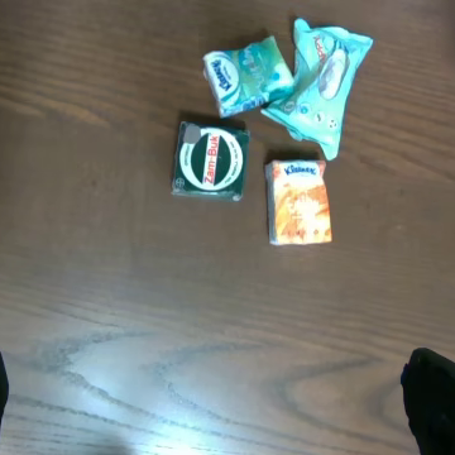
If your eyes travel down the frame, which of the orange pack at <297, 194> or the teal wipes pack at <331, 49> is the final one they meet?
[1] the orange pack [2] the teal wipes pack
=> 1
If a banner gradually covered the image from the bottom up, which of the orange pack at <297, 194> or the teal wipes pack at <331, 49> would be hidden first?
[1] the teal wipes pack [2] the orange pack
=> 2
